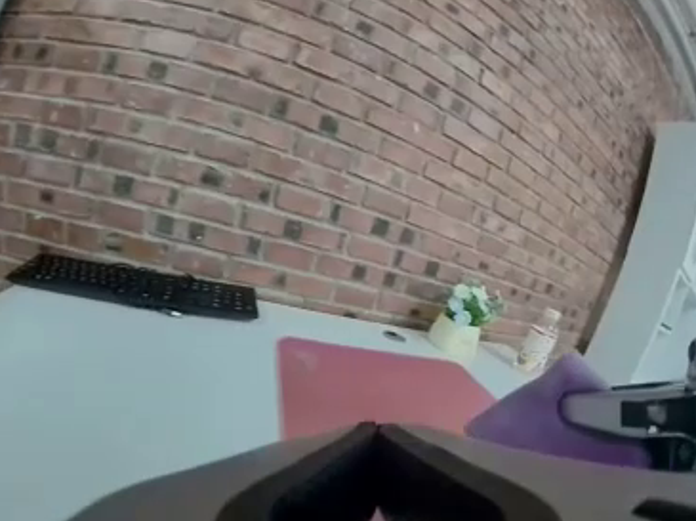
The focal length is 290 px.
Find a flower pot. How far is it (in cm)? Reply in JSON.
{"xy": [458, 340], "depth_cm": 67.7}
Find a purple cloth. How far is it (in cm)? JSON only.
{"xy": [525, 418], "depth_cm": 22.2}
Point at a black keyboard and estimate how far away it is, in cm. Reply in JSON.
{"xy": [109, 287], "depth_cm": 37.0}
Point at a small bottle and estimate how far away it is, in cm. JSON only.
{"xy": [542, 338], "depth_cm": 67.3}
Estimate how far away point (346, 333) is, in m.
0.60
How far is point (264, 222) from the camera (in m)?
0.57
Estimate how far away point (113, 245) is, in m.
0.47
